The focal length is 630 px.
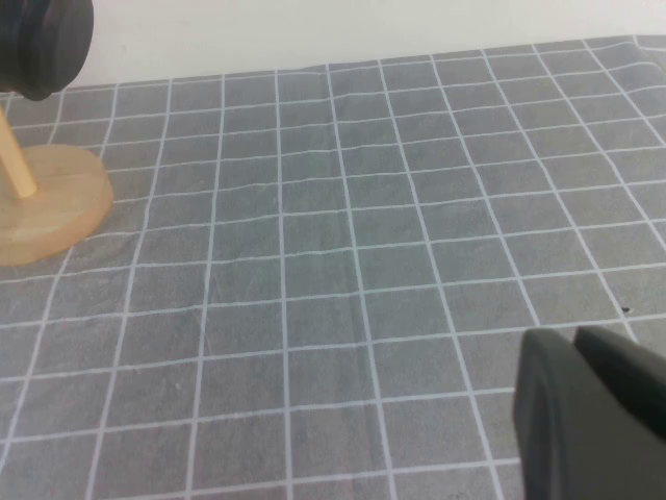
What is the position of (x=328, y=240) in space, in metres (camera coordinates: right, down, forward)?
(0.003, -0.013, 0.467)

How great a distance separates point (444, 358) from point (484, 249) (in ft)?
0.348

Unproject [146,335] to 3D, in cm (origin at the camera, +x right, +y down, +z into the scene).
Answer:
(-11.5, 5.1, 40.7)

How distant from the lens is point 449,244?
17.94 inches

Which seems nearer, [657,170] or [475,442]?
[475,442]

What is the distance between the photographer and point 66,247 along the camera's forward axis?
47.0 centimetres

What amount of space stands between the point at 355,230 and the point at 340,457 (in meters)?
0.189

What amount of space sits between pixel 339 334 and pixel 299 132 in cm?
23.7

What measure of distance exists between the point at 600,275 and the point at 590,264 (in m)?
0.012

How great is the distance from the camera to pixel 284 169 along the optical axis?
1.755 ft

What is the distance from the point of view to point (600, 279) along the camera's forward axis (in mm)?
423

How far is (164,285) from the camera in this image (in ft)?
1.443

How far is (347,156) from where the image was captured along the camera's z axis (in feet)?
1.800

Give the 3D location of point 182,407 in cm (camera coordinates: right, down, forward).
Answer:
(-8.2, 8.7, 36.4)

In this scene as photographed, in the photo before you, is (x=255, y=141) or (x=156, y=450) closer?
(x=156, y=450)

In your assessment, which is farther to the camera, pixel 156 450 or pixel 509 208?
pixel 509 208

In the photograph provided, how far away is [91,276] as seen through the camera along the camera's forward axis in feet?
1.487

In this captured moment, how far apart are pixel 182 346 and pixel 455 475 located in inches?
7.17

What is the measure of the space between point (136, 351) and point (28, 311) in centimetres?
9.3

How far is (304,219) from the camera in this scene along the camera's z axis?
485 millimetres

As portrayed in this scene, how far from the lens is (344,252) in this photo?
0.456m
